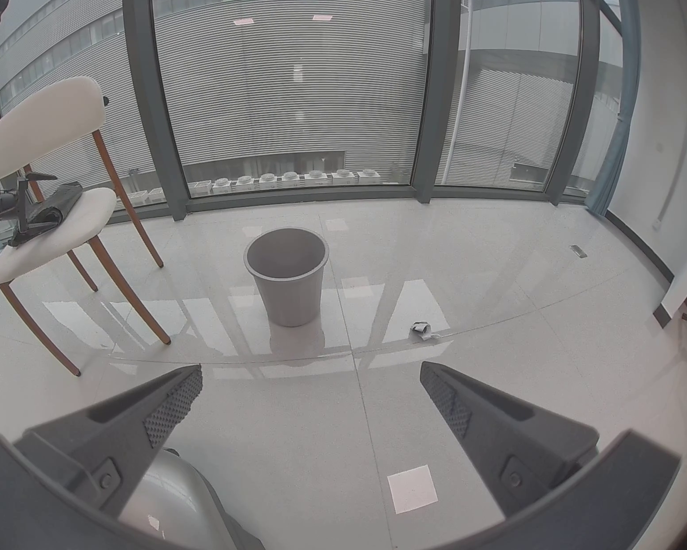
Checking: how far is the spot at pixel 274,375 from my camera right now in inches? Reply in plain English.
In this image, the depth of the spot at pixel 274,375 is roughly 22.8 inches.

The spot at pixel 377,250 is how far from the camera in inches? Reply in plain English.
The camera sees the spot at pixel 377,250 at a depth of 39.2 inches.

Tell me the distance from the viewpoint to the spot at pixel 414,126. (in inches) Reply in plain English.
The spot at pixel 414,126 is at a depth of 46.2 inches.

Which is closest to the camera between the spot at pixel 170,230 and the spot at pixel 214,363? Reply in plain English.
Between the spot at pixel 170,230 and the spot at pixel 214,363, the one closer to the camera is the spot at pixel 214,363.

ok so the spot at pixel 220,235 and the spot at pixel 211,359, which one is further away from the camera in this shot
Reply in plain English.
Ranking the spot at pixel 220,235 and the spot at pixel 211,359 by depth, the farther comes out as the spot at pixel 220,235.

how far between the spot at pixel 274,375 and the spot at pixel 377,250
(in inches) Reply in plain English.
The estimated distance from the spot at pixel 377,250 to the spot at pixel 274,375 is 25.6 inches.

